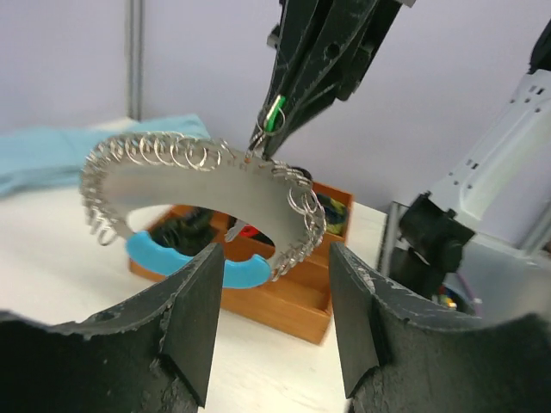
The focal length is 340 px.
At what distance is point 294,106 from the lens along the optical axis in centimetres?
21.2

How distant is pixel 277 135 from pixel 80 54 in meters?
0.72

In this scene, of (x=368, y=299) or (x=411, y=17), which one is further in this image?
(x=411, y=17)

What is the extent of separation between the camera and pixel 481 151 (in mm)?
412

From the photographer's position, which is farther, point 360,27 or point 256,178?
point 256,178

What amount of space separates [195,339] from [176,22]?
0.87 metres

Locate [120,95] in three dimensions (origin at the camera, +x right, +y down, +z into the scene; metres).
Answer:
(-0.418, -0.286, 0.868)

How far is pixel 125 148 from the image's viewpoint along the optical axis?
0.697ft

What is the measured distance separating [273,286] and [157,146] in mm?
298

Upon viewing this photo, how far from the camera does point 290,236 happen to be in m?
0.24

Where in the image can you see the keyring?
(198, 185)

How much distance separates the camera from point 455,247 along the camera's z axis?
42.6 centimetres

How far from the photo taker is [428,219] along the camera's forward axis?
1.448 ft

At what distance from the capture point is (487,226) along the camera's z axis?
73.6 cm

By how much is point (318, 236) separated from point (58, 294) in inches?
12.77

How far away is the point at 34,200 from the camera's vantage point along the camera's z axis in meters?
0.51

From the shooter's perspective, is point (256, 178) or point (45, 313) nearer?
point (256, 178)

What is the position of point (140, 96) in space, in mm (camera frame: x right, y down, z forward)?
(-379, -295, 904)
